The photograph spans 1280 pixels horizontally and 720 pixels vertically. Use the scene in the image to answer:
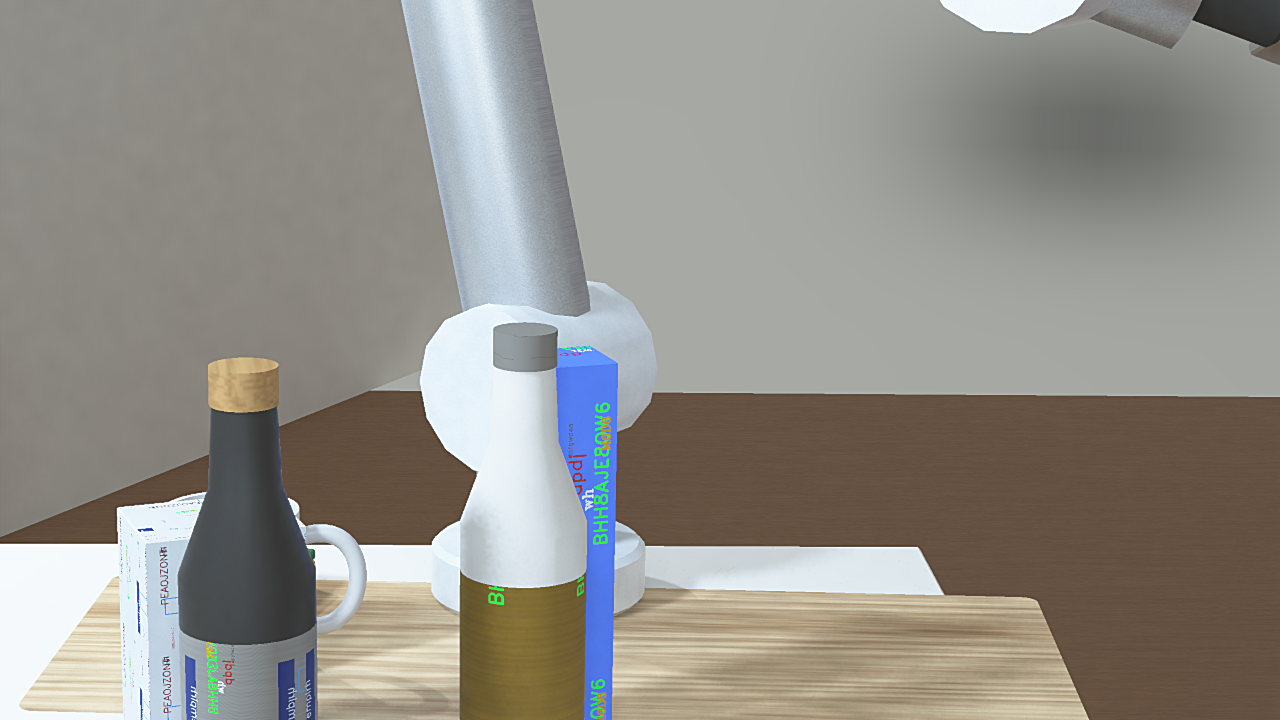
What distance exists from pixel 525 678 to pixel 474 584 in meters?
0.050

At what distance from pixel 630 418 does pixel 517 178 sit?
169 millimetres

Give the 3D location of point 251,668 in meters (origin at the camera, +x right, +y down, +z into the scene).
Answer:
(-0.167, 0.132, 1.030)

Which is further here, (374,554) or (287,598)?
(374,554)

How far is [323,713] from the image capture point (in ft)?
4.127

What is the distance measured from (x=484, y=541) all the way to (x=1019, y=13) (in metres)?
0.341

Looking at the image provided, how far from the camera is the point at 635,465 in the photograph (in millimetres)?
5263

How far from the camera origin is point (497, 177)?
1.374m

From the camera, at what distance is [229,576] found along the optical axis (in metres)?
1.023

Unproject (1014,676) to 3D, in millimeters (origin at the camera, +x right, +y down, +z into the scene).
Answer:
(208, 176, 1332)

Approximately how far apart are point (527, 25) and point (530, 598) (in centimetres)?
41.0

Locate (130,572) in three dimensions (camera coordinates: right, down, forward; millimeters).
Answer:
(-242, 101, 1138)

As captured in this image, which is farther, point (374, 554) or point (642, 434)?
point (642, 434)

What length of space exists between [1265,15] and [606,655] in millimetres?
449

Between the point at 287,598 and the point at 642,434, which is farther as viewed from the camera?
the point at 642,434

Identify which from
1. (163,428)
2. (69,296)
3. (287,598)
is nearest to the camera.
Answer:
(287,598)

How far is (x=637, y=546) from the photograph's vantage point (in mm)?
1436

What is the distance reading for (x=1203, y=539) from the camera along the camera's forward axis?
189.30 inches

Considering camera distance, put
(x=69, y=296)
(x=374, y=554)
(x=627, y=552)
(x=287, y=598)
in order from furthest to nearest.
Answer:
1. (x=69, y=296)
2. (x=374, y=554)
3. (x=627, y=552)
4. (x=287, y=598)

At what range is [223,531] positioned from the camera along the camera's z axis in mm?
1026

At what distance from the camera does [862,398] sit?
5.901m

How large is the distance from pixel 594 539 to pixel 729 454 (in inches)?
164.28

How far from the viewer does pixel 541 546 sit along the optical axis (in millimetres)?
1106
